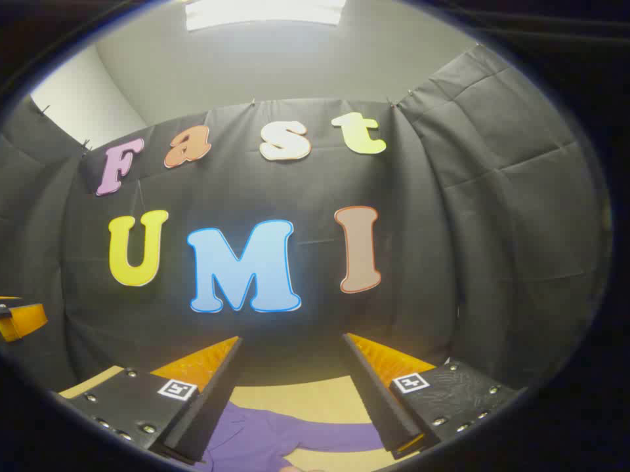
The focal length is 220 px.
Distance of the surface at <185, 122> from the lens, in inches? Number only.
26
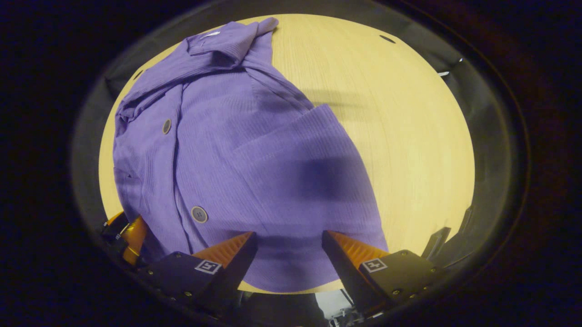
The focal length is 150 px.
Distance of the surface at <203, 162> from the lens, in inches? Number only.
5
